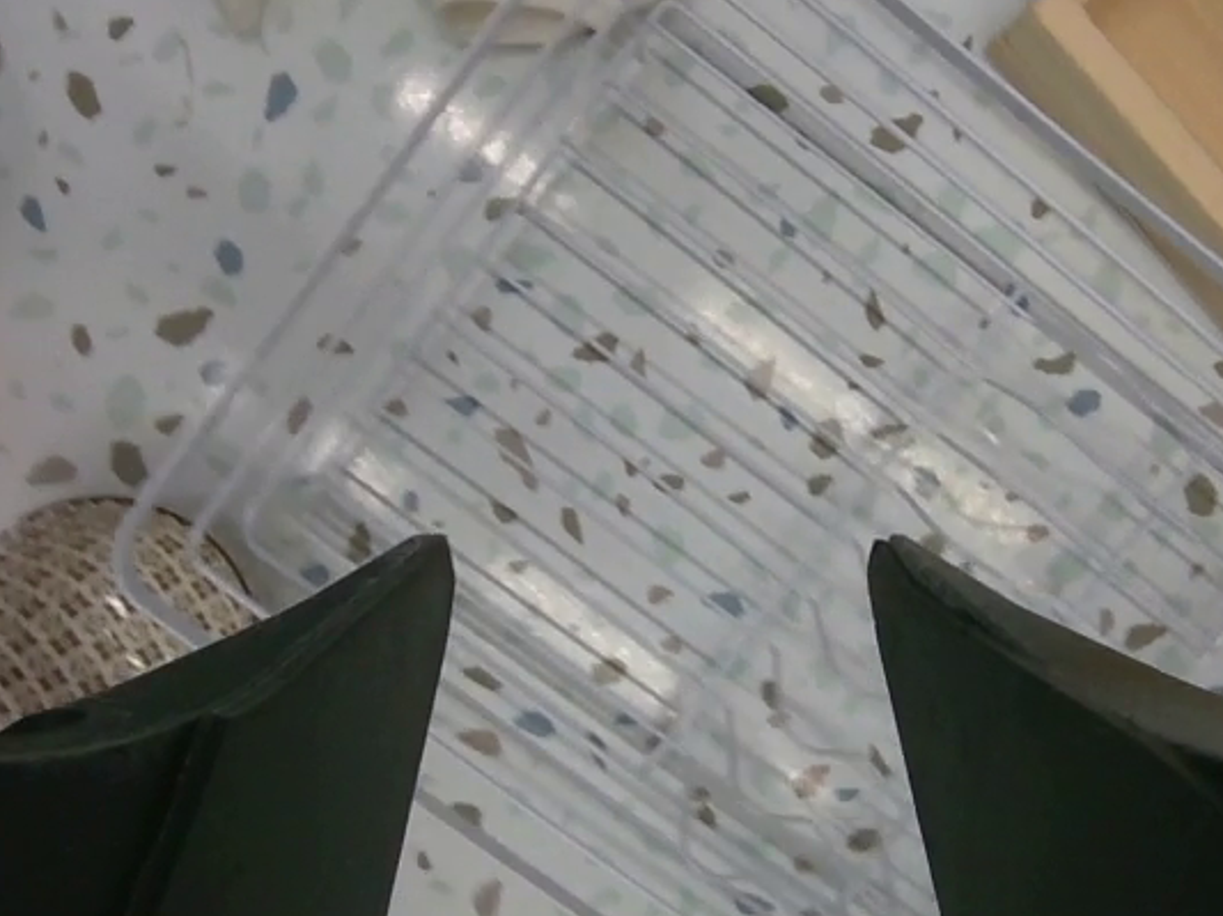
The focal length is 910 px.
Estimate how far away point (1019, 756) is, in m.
0.089
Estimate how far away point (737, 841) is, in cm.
42.4
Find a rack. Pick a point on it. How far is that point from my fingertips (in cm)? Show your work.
Where the fingertips would meet: at (656, 557), depth ~ 14.9 cm
Rack: at (742, 297), depth ~ 40.4 cm
Forward = object depth - fingertip depth = 40.4 - 14.9 = 25.5 cm
Right of the fingertips ~ 3.6 cm
Down from the fingertips ~ -8.5 cm
Straight-line distance = sqrt(forward**2 + right**2 + down**2) = sqrt(25.5**2 + 3.6**2 + (-8.5)**2) = 27.1 cm
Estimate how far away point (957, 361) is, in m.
0.409
